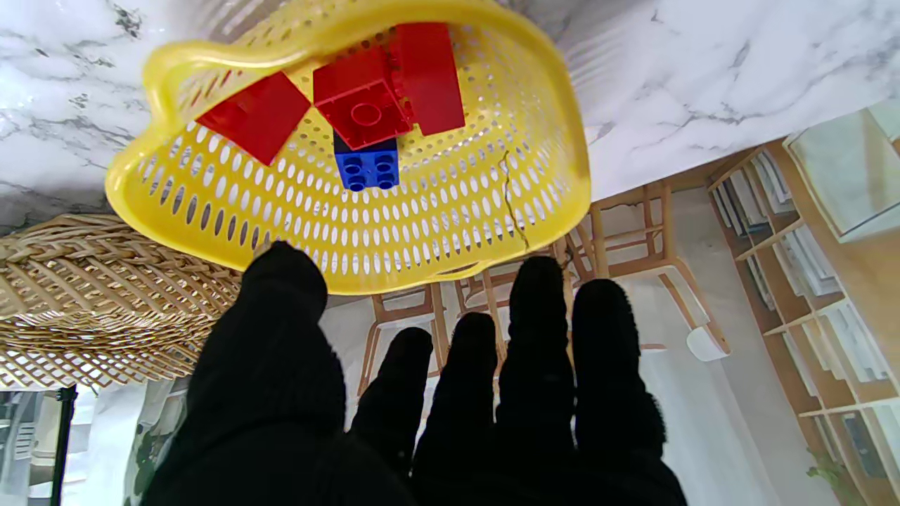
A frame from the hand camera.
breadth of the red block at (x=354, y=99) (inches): 1.2
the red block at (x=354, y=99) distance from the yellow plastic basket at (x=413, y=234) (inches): 4.0
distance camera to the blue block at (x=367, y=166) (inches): 8.0
